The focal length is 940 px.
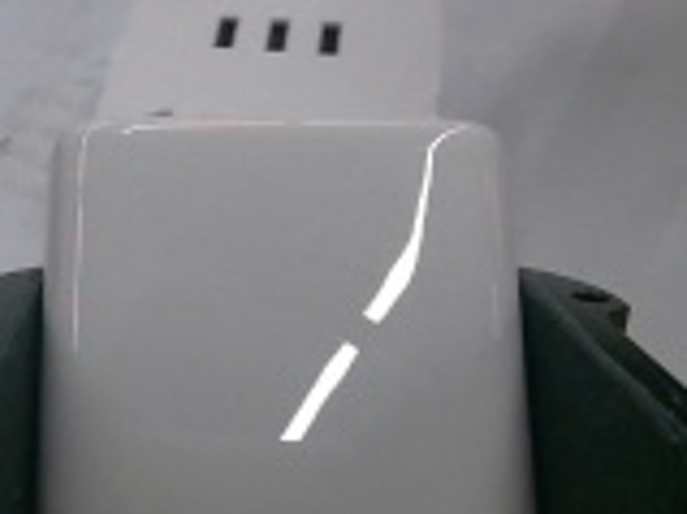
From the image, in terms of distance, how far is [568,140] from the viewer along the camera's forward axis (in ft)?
0.929

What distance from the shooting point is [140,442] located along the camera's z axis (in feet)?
0.252

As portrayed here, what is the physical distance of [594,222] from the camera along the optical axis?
0.265m

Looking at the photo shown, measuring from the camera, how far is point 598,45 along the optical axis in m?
0.308

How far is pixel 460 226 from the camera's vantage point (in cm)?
8.9

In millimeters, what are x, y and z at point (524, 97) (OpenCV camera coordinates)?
(52, -46, 293)

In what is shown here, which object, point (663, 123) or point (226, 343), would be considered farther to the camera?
point (663, 123)

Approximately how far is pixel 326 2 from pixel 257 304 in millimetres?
201

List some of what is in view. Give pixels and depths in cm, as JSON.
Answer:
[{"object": "glossy white square plug adapter", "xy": [283, 377], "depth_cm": 8.0}]

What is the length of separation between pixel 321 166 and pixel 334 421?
0.024 meters

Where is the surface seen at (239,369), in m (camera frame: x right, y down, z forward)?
(-0.009, 0.010, 0.080)

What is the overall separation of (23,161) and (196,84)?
0.200ft

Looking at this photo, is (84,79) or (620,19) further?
(620,19)

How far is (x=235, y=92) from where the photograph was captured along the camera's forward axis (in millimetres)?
245

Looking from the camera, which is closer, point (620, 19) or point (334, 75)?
point (334, 75)

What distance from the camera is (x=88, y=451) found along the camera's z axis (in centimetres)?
7.6

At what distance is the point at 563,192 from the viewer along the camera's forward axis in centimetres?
27.1

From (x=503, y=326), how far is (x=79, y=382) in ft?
0.123
